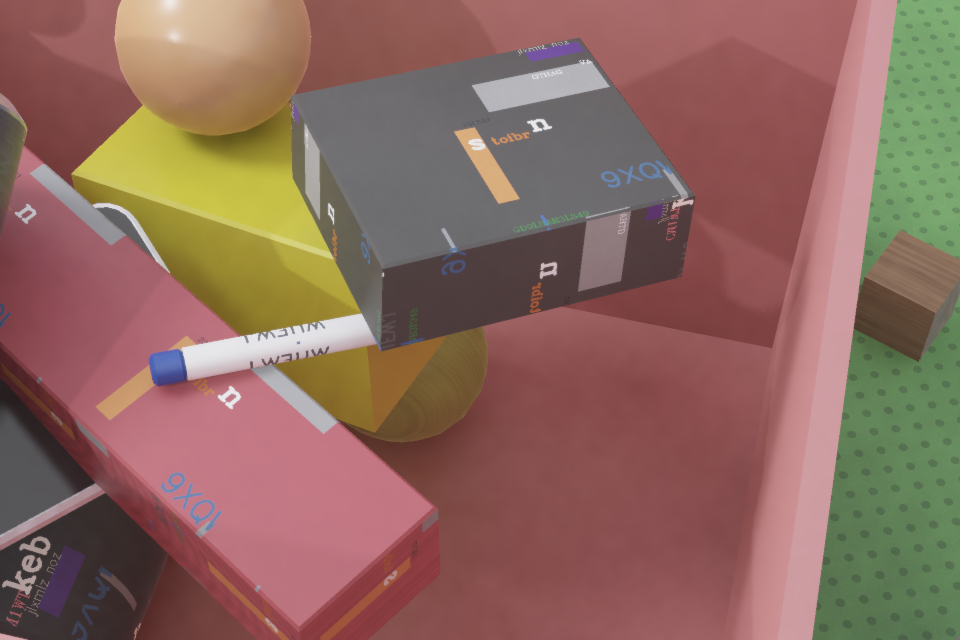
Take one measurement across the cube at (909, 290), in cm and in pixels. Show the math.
True span ≈ 4.0 cm
Edge pixels: (883, 343), (933, 246)
Span in the image = √((933 − 883)² + (343 − 246)²) = 109 px
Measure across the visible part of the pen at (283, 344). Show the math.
True span ≈ 5.6 cm
Edge pixels: (150, 370), (368, 328)
Span in the image = √((368 − 150)² + (370 − 328)²) = 222 px
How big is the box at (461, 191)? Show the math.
True span ≈ 9.2 cm
Edge pixels: (318, 227), (656, 144)
Span in the image = √((656 − 318)² + (227 − 144)²) = 348 px
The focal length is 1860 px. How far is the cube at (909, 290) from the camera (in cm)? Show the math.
Depth = focal length × true span ÷ span in the image = 1860 × 4.0 ÷ 109 = 68.3 cm
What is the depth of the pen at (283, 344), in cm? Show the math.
Depth = focal length × true span ÷ span in the image = 1860 × 5.6 ÷ 222 = 46.9 cm
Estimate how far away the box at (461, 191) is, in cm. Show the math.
Depth = focal length × true span ÷ span in the image = 1860 × 9.2 ÷ 348 = 49.2 cm
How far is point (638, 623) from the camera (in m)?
0.604
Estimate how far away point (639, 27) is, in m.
0.579
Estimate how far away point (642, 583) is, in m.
0.614
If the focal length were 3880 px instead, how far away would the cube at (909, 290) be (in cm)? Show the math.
Depth = focal length × true span ÷ span in the image = 3880 × 4.0 ÷ 109 = 142.4 cm
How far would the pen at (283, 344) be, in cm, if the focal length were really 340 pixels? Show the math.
Depth = focal length × true span ÷ span in the image = 340 × 5.6 ÷ 222 = 8.6 cm
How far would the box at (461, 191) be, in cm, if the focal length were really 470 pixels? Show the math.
Depth = focal length × true span ÷ span in the image = 470 × 9.2 ÷ 348 = 12.4 cm
